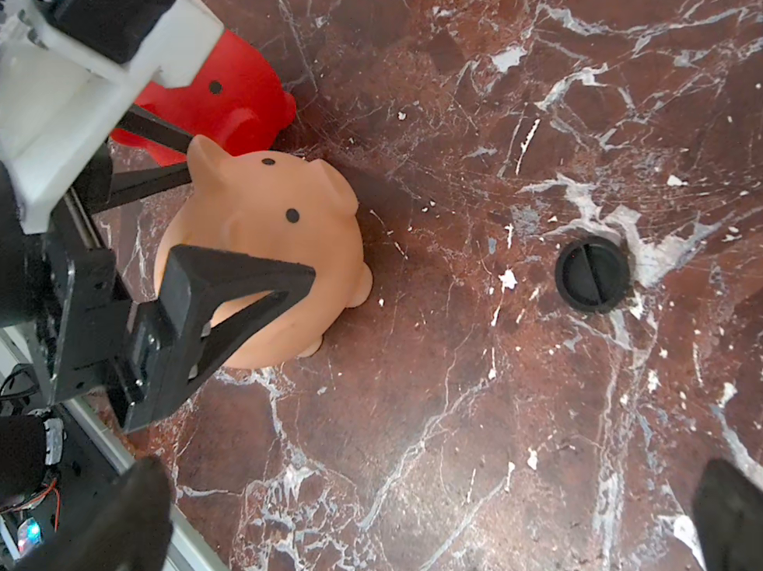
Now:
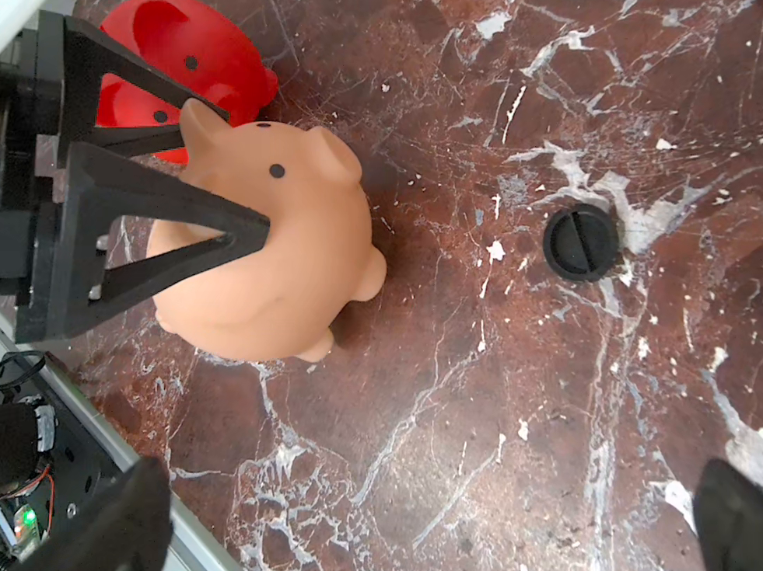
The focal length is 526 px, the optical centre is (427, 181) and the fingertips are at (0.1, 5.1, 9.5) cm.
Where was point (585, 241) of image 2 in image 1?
[596, 273]
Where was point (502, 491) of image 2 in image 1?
[510, 520]
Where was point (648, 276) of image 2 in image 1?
[658, 310]
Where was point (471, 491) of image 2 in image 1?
[479, 519]
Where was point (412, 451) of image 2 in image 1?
[421, 477]
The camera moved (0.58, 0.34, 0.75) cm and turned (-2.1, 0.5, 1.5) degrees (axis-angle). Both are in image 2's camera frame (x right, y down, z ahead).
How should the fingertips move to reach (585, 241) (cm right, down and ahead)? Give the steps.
Same point in image 1: (596, 273)
Lens distortion: small
Corrected for the turn = (596, 273) rotated by (2.1, -0.5, -1.5) degrees = (592, 249)
Parallax in y = 249 - 241 = 8 px, too small to triangulate
Depth ≈ 25.5 cm
Right of the camera ≈ 7.7 cm
Down from the camera ≈ 2.7 cm
Offset = (right, down, depth) - fingertips = (7.7, 2.7, 25.5) - (0.1, 5.1, 9.5) = (7.6, -2.4, 16.0) cm
Between the fingers? no
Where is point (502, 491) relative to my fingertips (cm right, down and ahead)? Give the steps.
Same point in image 1: (510, 520)
Lens distortion: small
Corrected for the turn = (510, 520) rotated by (2.1, -0.5, -1.5) degrees = (512, 491)
Parallax in x = 512 - 502 = 10 px
Pixels from centre = 512 - 427 = 85 px
Depth = (focal length · move right - pixels from centre · move ahead) / parallax = (526 · 0.58 - 85 · 0.75) / 10 = (305.08 - 63.75) / 10 = 241.33 / 10 = 24.1 cm
Right of the camera ≈ 3.4 cm
Down from the camera ≈ 13.3 cm
Offset = (right, down, depth) - fingertips = (3.4, 13.3, 24.1) - (0.1, 5.1, 9.5) = (3.3, 8.2, 14.6) cm
Between the fingers? no
